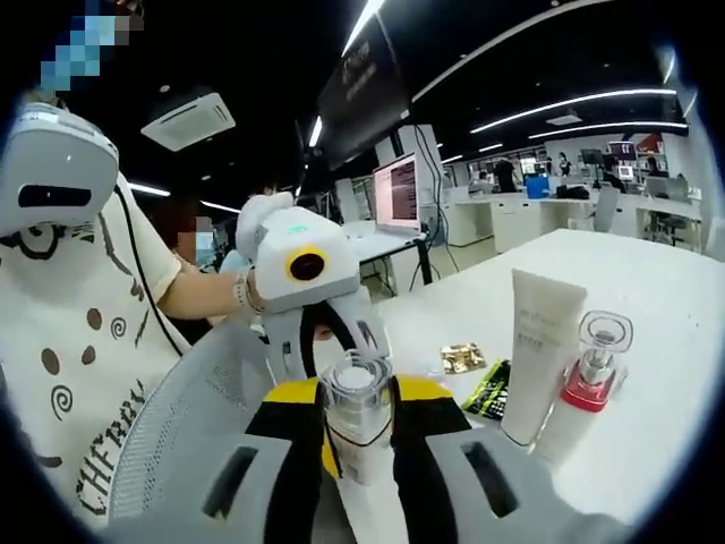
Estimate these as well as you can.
> What is the depth value of the point at 424,93 (meters)? Return JSON.
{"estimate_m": 2.96}
> Does the point at 358,188 appear deeper in the image than the point at 254,464? Return JSON.
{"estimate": true}
> I need to know which of the point at 468,224 and the point at 431,132 is farther from the camera. Return JSON.
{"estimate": "point at 431,132"}
> How far is the point at 393,81 from where the picture was taken (meters)? Return JSON.
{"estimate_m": 0.42}
> depth of the point at 281,355
Answer in meters. Return JSON.
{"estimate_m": 0.16}
